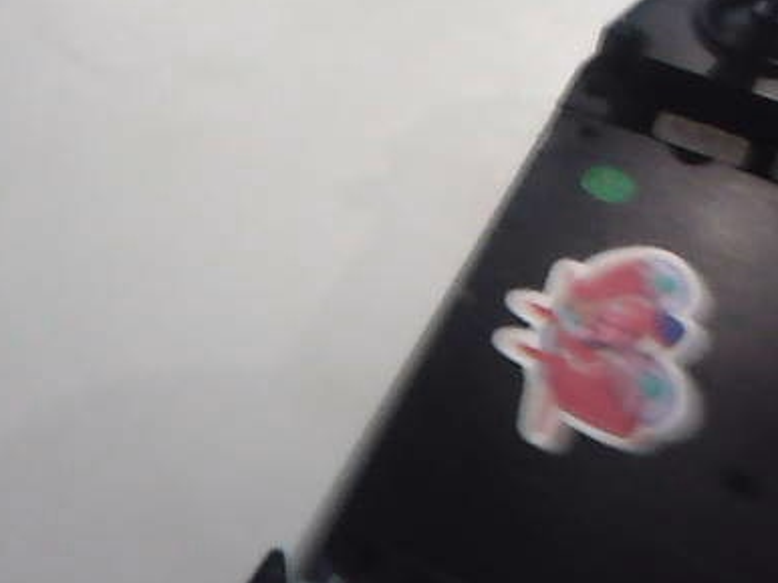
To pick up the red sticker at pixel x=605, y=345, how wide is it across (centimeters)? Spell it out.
Four centimetres.
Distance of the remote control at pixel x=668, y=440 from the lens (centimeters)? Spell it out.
Fifteen centimetres.
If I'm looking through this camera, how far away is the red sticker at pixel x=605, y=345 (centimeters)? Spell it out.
Sixteen centimetres.
